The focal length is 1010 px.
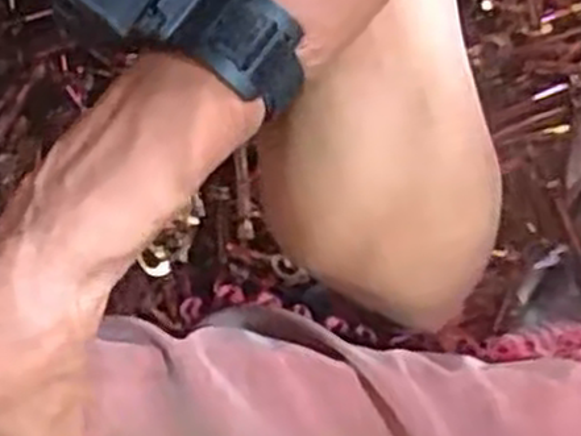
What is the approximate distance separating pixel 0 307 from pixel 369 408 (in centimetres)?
15.9

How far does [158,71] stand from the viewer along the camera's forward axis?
36.7 centimetres

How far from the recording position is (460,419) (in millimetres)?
413

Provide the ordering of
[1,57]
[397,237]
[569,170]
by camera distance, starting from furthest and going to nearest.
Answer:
[569,170] > [1,57] > [397,237]

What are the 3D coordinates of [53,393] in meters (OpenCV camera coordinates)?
(-0.080, 0.059, 0.341)

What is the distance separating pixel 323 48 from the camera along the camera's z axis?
0.38 metres

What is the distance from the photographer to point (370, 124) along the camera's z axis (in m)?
0.40

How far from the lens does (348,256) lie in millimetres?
416

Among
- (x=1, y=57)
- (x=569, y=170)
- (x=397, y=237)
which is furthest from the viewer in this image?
(x=569, y=170)

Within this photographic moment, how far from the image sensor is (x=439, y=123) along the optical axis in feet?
1.32

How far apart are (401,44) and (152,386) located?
0.17 m

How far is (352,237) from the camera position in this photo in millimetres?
409

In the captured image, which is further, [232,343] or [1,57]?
[1,57]

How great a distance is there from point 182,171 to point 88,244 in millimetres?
42

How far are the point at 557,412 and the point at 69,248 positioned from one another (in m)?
0.21

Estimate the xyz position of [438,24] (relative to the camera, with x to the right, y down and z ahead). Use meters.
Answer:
(0.062, -0.082, 0.428)

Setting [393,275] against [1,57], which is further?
[1,57]

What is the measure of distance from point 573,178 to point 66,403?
24.88 inches

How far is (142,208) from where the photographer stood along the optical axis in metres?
0.35

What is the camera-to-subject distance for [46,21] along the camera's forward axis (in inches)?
28.35

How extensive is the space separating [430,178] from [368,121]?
0.109 ft

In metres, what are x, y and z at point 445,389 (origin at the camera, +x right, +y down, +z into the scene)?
(0.062, 0.068, 0.416)
